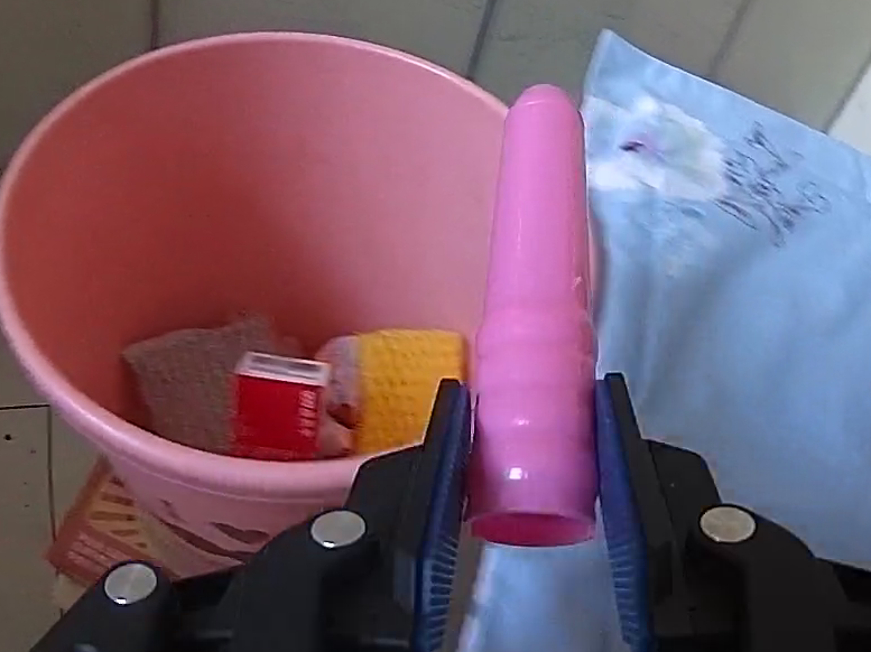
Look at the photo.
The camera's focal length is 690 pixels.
Prompt: Given that the pink bucket located at (91, 184) won't move, must the pink plastic tube located at (530, 318) go left or right to reach it?
Response: left

Prompt: to bring the pink plastic tube located at (530, 318) to the red box located at (278, 404), closer to camera or farther from camera?
Response: farther

Prompt: On the screen, to get to the pink bucket located at (91, 184), which vertical direction does the pink plastic tube located at (530, 318) need to take?
Response: up

Prompt: For a robot that picked up the pink bucket located at (91, 184), which way would it carry it to reach the red box located at (278, 404), left or right in the frame?
Response: right

Prompt: Judging by depth from the camera, is the pink bucket located at (91, 184) farther or closer than the pink plastic tube located at (530, 318)?
Response: farther

Prompt: Relative to where the pink bucket located at (91, 184) is in the frame, is the red box located at (278, 404) up or down?
Response: down

Prompt: Does the pink plastic tube located at (530, 318) have a width larger than 2 inches? (Y/N)
Response: N

